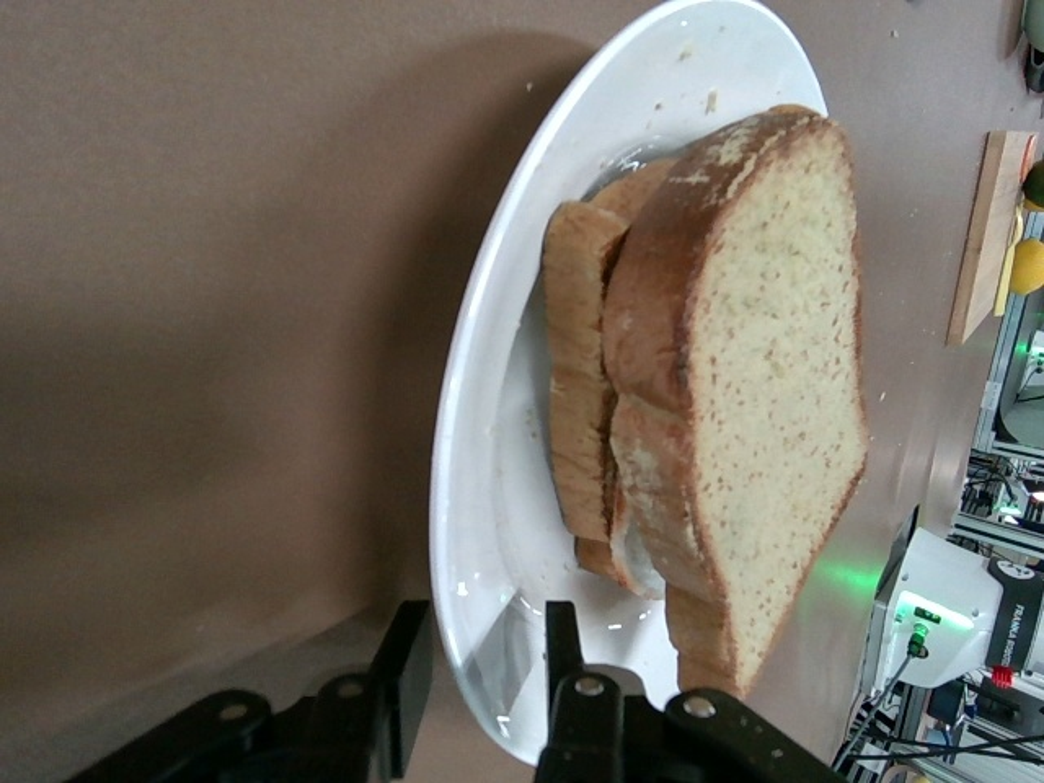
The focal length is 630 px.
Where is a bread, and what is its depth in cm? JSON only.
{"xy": [729, 318], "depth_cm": 13.4}
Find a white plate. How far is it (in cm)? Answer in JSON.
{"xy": [501, 545], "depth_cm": 16.2}
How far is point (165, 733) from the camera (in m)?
0.103
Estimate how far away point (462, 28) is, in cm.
14.0
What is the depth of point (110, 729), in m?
0.112
